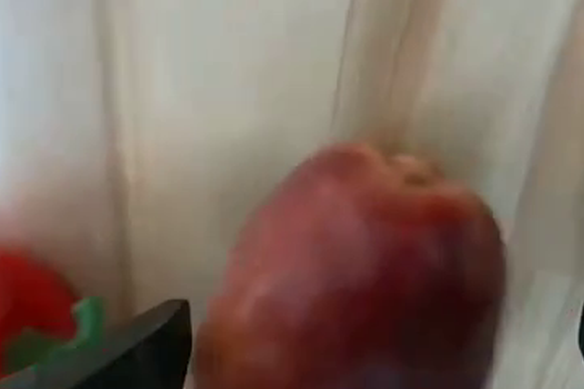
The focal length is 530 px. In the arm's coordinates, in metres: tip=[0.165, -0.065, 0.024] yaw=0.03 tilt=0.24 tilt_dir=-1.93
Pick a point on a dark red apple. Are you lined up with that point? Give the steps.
Dark red apple: pixel (345, 337)
Going straight down, the gripper lands at: (392, 218)
Offset right in the picture: about -0.008 m
Offset up in the picture: about 0.003 m
Picture right, in the arm's axes = (cos(yaw), sin(yaw)) = (cos(0.03), sin(0.03)) = (1.000, 0.030)
Picture up, in the arm's axes = (-sin(yaw), cos(yaw)) = (-0.030, 1.000)
Move = offset right * picture right + offset up * picture up = -0.008 * (1.000, 0.030) + 0.003 * (-0.030, 1.000) = (-0.008, 0.003) m
Target = tip + move = (0.165, -0.065) + (-0.008, 0.003) = (0.157, -0.062) m
Distance to move = sqrt((-0.008)^2 + 0.003^2) = 0.009 m
Lined up (within 0.02 m)? 0.009 < 0.02, so yes
